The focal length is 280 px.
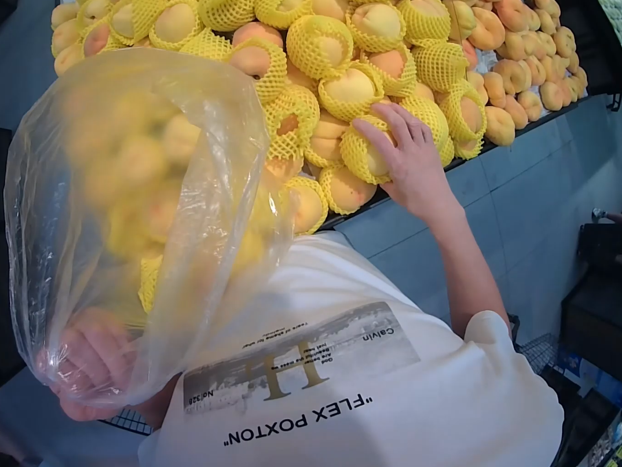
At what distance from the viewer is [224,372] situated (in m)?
0.21

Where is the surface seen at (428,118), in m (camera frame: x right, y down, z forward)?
(0.168, -0.161, 0.351)

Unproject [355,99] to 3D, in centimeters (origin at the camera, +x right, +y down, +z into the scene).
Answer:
(6.0, -17.1, 33.2)

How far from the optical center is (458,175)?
57.19 inches

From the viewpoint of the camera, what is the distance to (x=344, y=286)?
29.9 centimetres

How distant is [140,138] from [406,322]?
0.44 meters

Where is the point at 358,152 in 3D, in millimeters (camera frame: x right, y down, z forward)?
(63, -105, 351)

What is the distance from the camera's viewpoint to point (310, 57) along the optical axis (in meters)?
0.30

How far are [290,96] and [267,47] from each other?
73 millimetres

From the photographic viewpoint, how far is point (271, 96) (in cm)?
31.4

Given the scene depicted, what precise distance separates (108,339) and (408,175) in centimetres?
34.5

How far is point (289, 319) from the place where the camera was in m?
0.25

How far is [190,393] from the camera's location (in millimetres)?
201

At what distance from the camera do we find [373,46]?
1.073 feet

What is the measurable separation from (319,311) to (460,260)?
0.668 feet

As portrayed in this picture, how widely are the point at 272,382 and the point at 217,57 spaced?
1.210 feet

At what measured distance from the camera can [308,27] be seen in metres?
0.28
